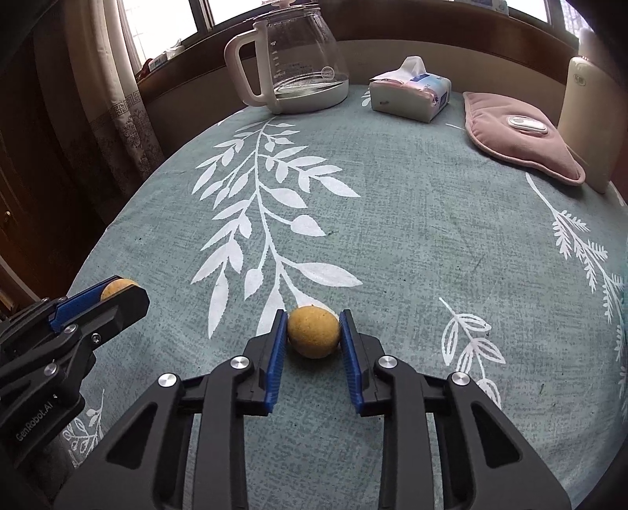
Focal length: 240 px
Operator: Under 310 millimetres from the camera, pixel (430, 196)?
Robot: yes
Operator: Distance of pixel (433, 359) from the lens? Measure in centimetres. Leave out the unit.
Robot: 10.5
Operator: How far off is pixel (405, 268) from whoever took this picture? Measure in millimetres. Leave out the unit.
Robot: 142
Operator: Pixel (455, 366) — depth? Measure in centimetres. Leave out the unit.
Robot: 10.0
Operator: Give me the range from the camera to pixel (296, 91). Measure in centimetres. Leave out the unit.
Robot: 32.2
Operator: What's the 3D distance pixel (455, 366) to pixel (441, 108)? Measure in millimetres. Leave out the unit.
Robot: 352
